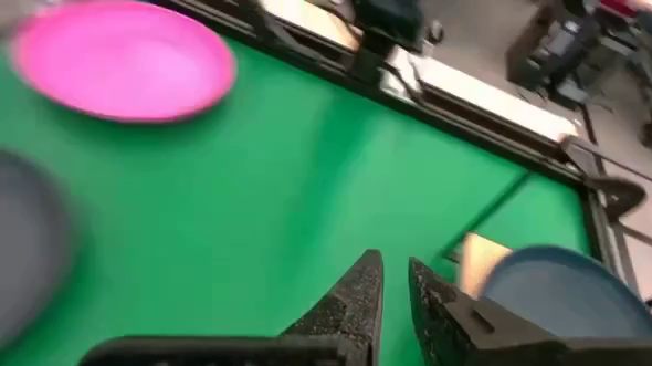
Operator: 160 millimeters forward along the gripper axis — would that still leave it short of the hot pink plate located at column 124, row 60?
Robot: Yes.
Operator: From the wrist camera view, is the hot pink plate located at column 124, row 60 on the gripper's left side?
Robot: Yes.
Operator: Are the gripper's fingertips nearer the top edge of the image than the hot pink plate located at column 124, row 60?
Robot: No.
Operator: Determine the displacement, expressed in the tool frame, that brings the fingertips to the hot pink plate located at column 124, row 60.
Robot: 266 millimeters to the left, 64 millimeters up, 324 millimeters forward.
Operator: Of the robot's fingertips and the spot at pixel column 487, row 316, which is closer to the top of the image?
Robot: The robot's fingertips.
